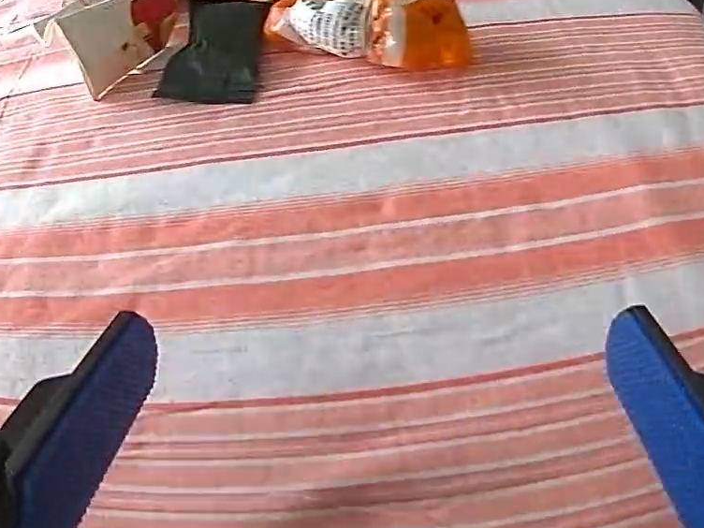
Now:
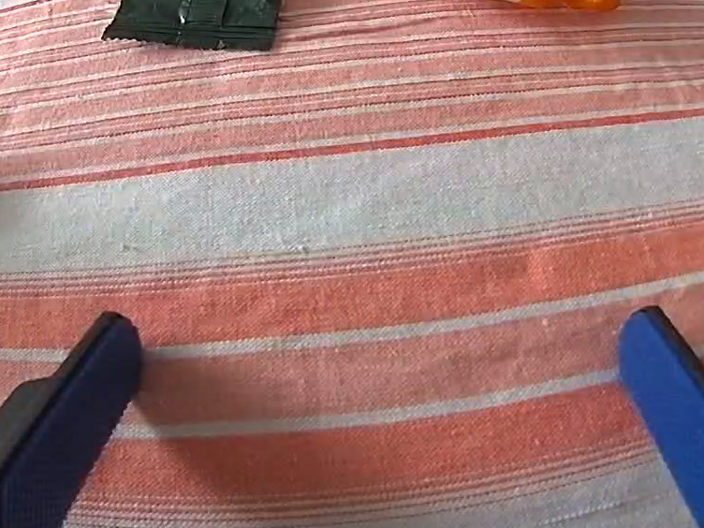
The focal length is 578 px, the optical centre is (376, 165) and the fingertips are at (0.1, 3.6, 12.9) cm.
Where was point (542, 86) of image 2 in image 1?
[411, 115]
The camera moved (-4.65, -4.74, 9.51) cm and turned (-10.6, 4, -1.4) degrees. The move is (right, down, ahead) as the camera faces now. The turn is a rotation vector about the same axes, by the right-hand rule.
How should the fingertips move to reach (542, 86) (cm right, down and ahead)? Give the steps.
Same point in image 1: (411, 115)
Lens distortion: small
Without the rotation = (411, 115) rotated by (10.6, -4, 1.4) degrees = (374, 5)
Parallax in x = 374 - 542 = -168 px
Pixels from centre = 374 - 376 = -2 px
Depth = (focal length × move right - pixels from centre × move ahead) / parallax = (578 × (-4.65) - (-2) × 9.51) / (-168) = (-2687.7 - (-19.02)) / (-168) = -2668.68 / (-168) = 15.9 cm
Right of the camera ≈ 4.7 cm
Down from the camera ≈ -2.3 cm
From the fingertips = (right, down, depth) - fingertips = (4.7, -2.3, 15.9) - (0.1, 3.6, 12.9) = (4.6, -5.9, 3.0) cm
Between the fingers? no
